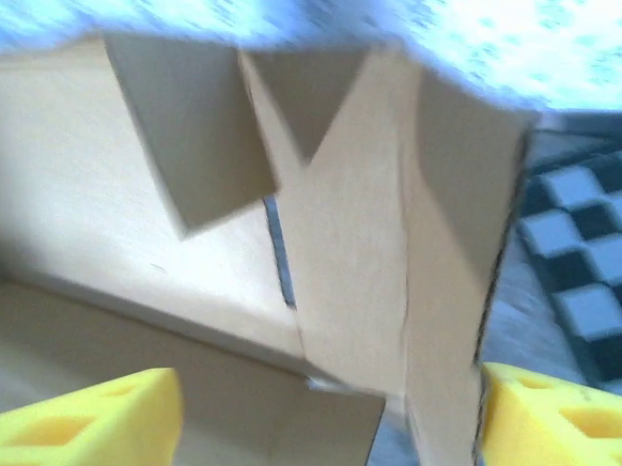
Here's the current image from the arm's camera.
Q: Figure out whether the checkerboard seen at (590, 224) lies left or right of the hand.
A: right
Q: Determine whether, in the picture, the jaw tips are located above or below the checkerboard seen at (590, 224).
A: below
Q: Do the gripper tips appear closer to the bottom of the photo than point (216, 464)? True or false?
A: false
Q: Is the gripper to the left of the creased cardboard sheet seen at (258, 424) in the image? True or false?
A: false
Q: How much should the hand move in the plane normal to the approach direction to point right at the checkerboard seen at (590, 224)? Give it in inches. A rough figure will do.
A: 10in right, then 4in down
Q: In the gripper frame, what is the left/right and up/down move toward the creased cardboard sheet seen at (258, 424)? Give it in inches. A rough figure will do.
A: 1in left, then 4in down
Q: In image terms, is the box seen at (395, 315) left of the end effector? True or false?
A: false
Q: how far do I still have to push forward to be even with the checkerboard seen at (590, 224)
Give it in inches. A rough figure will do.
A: 11in
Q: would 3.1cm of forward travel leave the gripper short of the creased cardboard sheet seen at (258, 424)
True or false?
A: true
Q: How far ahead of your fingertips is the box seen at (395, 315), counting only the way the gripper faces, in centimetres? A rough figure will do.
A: 6cm
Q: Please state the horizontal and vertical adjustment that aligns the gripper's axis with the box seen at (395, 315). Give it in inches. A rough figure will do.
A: 1in right, then 1in down
